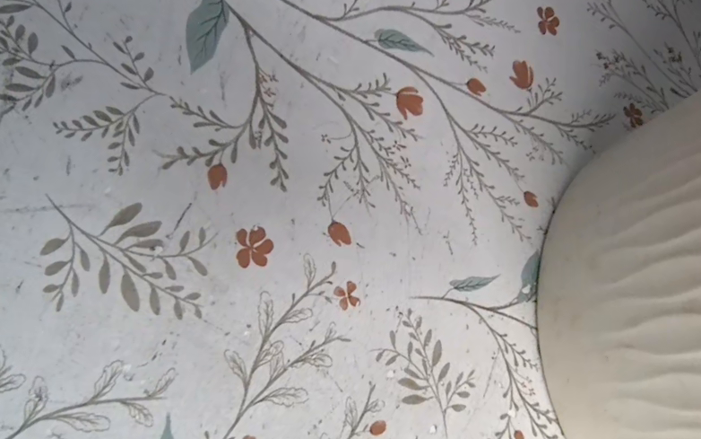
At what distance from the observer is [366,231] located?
0.277m

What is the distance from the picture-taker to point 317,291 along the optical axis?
0.262 metres

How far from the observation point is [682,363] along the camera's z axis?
21.4cm

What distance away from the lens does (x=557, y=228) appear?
1.000 feet

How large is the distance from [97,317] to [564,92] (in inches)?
10.35

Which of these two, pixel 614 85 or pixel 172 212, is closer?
pixel 172 212

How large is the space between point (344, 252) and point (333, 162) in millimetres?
39

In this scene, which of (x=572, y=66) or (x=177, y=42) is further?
(x=572, y=66)

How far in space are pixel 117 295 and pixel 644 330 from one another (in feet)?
0.674

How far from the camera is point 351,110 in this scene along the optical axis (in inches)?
11.36

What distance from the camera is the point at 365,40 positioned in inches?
11.81

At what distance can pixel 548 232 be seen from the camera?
1.030 ft

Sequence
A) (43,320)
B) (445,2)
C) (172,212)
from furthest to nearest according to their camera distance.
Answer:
1. (445,2)
2. (172,212)
3. (43,320)

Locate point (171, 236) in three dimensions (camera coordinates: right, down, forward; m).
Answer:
(-0.071, 0.008, 0.245)

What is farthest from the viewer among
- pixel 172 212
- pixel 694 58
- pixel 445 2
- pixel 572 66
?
pixel 694 58

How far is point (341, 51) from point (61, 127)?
0.413 feet

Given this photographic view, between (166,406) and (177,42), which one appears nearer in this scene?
(166,406)

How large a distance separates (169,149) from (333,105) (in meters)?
0.077

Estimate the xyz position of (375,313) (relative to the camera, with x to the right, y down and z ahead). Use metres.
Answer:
(0.012, 0.040, 0.269)

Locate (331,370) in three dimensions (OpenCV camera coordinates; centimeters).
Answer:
(-0.8, 6.1, 25.6)

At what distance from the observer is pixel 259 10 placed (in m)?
0.283

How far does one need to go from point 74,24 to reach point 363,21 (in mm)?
127

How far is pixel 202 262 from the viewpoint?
247 mm
